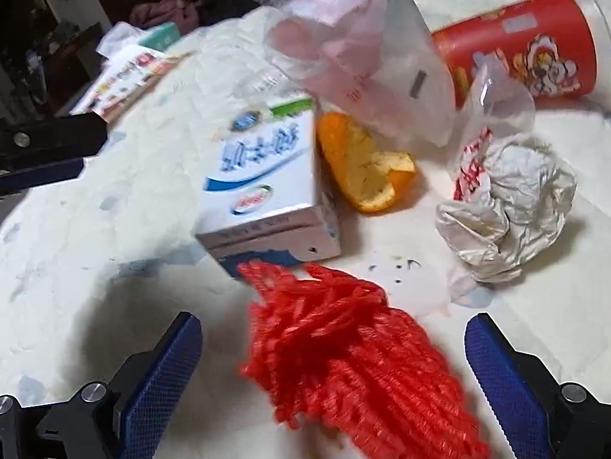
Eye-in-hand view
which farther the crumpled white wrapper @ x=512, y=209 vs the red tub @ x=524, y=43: red tub
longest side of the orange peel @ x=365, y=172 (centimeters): 5
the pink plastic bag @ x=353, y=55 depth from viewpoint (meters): 0.16
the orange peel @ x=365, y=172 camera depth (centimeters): 19
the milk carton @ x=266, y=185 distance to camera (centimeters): 17
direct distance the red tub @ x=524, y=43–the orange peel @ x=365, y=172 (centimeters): 13
